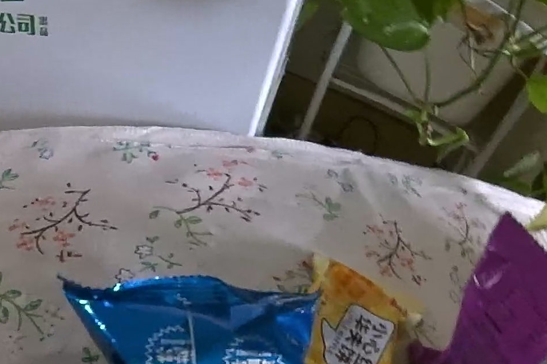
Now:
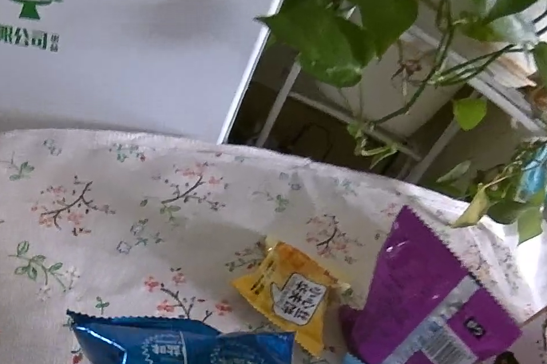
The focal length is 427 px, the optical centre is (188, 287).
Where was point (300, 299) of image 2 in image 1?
[361, 341]
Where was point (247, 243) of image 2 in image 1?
[289, 264]
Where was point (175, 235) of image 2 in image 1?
[195, 257]
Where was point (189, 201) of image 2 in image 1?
[213, 210]
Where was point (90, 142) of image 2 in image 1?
[90, 140]
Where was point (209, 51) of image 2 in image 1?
[230, 19]
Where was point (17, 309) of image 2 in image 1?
out of view
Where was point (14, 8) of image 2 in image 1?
out of view
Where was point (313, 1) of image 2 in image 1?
out of view
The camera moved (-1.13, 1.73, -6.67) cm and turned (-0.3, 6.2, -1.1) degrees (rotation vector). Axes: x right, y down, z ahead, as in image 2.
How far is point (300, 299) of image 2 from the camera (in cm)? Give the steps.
Match in image 1: (361, 341)
Lens distortion: too large to triangulate
Estimated depth ~ 25.4 cm
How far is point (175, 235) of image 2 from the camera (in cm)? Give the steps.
Match in image 1: (195, 257)
Lens distortion: small
Corrected for the turn = (195, 257) rotated by (0.3, -6.2, 1.1) degrees = (149, 254)
Disparity in x = 149 - 175 = -26 px
Pixels from centre = 149 - 188 = -39 px
Depth = (focal length * move right - pixels from centre * move ahead) / disparity = (427 * (-1.13) - (-39) * (-6.67)) / (-26) = (-482.51 - 260.13) / (-26) = -742.64 / (-26) = 28.6 cm
